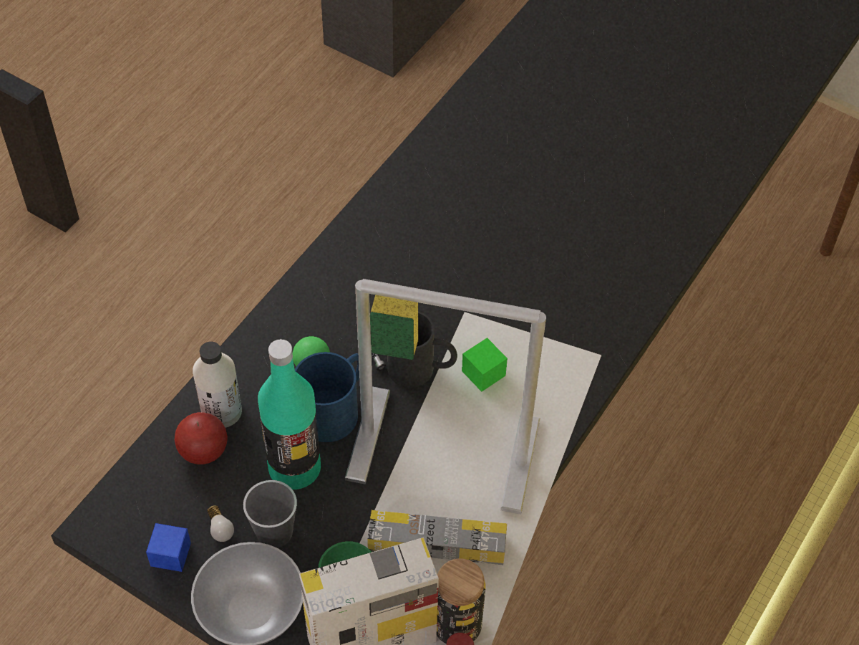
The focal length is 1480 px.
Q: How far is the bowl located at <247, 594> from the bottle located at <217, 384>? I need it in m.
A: ~0.30 m
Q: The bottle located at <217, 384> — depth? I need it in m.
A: ~2.09 m
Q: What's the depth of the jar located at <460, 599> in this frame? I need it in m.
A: ~1.87 m
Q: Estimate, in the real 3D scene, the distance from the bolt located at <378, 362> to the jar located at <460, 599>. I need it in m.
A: ~0.48 m
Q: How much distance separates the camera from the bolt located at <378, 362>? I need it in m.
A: ~2.23 m
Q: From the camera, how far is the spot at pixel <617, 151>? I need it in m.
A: ~2.50 m
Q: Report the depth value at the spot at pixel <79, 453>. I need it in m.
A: ~3.04 m
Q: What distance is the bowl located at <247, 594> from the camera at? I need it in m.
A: ~2.02 m
